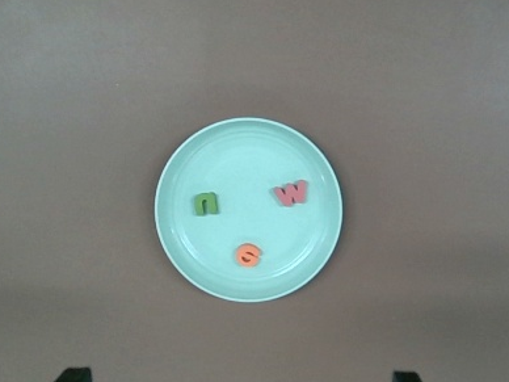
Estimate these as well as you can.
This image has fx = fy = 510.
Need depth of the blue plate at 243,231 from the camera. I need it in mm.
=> 561 millimetres from the camera.
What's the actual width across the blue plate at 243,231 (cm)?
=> About 19.8 centimetres across.
